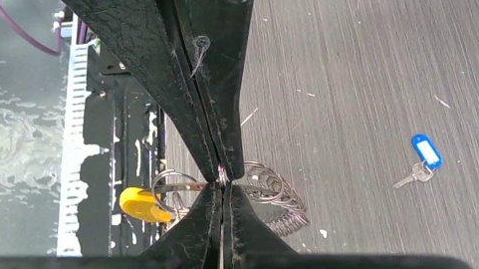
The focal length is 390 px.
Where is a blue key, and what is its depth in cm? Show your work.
Location: (429, 155)
Edge pixels: (416, 134), (437, 167)
Apparent size = √((437 - 416)² + (167 - 134)²) = 39 px
True size ≈ 4.8 cm
Distance from the camera = focal length × true size / apparent size = 390 × 4.8 / 39 = 48.0 cm
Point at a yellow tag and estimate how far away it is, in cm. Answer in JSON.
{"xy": [137, 203], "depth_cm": 18.9}
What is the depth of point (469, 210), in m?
0.472
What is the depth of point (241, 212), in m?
0.110
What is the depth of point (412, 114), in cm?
51.5
